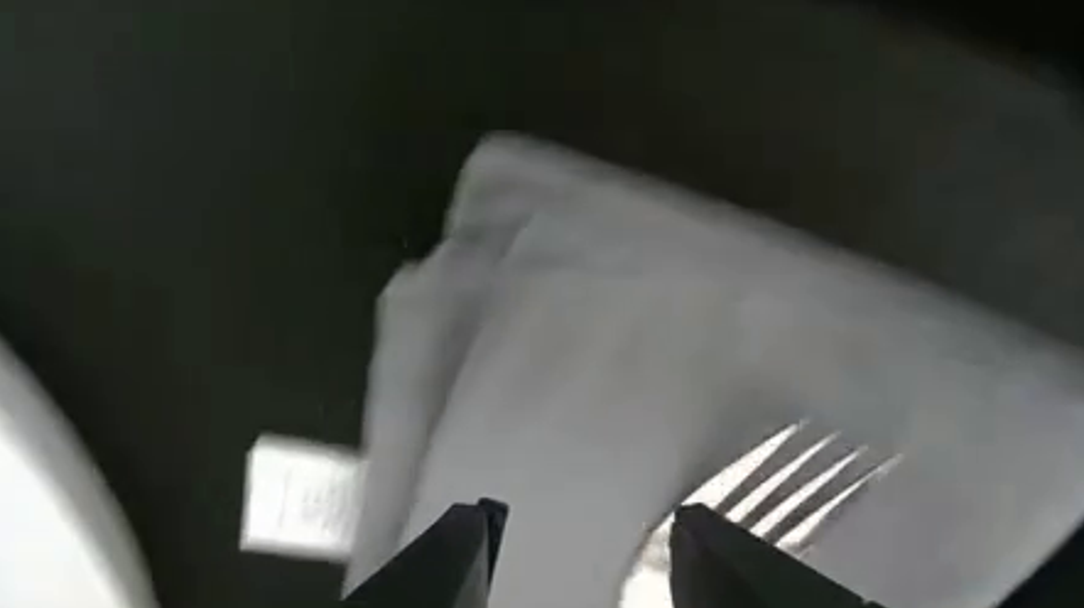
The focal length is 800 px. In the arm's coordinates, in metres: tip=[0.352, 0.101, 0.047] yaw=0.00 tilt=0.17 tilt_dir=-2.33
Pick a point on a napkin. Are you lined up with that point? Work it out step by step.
Napkin: at (619, 327)
Spot straight below the gripper: (605, 404)
Gap right in the image: about 0.002 m
Gap up in the image: about 0.015 m
Image right, in the arm's axes = (cos(yaw), sin(yaw)) = (cos(0.00), sin(0.00)) = (1.000, 0.000)
Image up, in the arm's axes = (-sin(yaw), cos(yaw)) = (0.000, 1.000)
Move = gap right * image right + gap up * image up = 0.002 * (1.000, 0.000) + 0.015 * (0.000, 1.000) = (0.002, 0.015) m
New position = tip + move = (0.352, 0.101) + (0.002, 0.015) = (0.354, 0.116) m
Distance to move = sqrt(0.002^2 + 0.015^2) = 0.015 m
Lined up (within 0.02 m)? 0.015 < 0.02, so yes
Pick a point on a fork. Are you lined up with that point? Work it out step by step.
Fork: at (788, 486)
Spot straight below the gripper: (605, 404)
Gap right in the image: about 0.036 m
Gap up in the image: about -0.017 m
Image right, in the arm's axes = (cos(yaw), sin(yaw)) = (cos(0.00), sin(0.00)) = (1.000, 0.000)
Image up, in the arm's axes = (-sin(yaw), cos(yaw)) = (0.000, 1.000)
Move = gap right * image right + gap up * image up = 0.036 * (1.000, 0.000) + (-0.017) * (0.000, 1.000) = (0.036, -0.017) m
New position = tip + move = (0.352, 0.101) + (0.036, -0.017) = (0.388, 0.084) m
Distance to move = sqrt(0.036^2 + (-0.017)^2) = 0.040 m
Lined up (within 0.02 m)? 0.040 >= 0.02, so no
